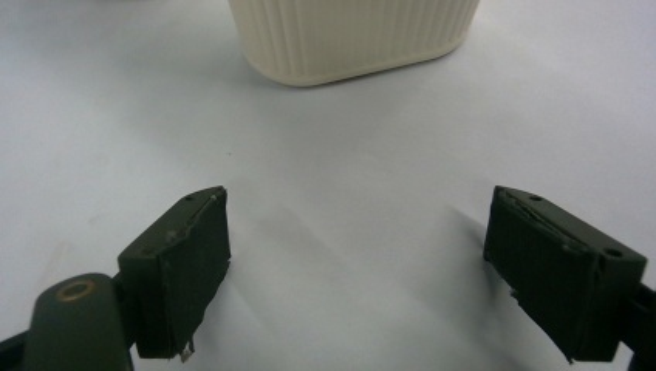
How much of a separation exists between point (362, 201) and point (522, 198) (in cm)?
4.7

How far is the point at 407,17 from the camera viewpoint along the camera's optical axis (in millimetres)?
115

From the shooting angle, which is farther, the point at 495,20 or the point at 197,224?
the point at 495,20

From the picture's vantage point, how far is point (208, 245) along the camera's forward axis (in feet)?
0.252

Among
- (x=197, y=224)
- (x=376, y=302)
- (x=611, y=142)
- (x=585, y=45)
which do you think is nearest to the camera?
(x=197, y=224)

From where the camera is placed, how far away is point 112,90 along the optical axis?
139 mm

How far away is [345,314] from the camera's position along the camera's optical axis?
0.314ft

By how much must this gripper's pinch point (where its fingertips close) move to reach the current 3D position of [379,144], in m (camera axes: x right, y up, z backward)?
(0.010, 0.021, -0.009)

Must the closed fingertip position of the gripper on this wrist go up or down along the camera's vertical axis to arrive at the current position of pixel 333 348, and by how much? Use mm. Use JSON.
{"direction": "down", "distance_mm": 38}

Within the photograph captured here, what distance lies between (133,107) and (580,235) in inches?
5.88

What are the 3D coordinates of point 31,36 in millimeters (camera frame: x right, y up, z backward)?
(-138, 69, -156)

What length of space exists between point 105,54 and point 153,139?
2.24 inches

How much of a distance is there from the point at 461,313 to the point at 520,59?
105 millimetres

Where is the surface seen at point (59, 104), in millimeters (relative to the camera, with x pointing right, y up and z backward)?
(-109, 33, -136)

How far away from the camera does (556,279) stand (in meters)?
0.065

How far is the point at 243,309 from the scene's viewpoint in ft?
0.320

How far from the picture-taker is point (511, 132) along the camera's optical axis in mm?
121

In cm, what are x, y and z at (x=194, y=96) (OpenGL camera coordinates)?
(-5.4, 3.6, -13.5)

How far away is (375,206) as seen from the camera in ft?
0.362

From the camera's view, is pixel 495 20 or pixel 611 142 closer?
pixel 611 142

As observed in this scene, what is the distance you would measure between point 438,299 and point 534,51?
111 mm

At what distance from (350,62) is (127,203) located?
0.308 ft

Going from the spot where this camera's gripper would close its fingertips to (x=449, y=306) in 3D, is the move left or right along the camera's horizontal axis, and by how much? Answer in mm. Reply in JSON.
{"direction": "right", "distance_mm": 26}

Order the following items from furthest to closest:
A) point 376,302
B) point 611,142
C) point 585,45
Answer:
point 585,45 > point 611,142 > point 376,302

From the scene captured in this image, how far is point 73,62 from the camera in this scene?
147mm

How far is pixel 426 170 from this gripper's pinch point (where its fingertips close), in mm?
28

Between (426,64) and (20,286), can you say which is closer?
(20,286)
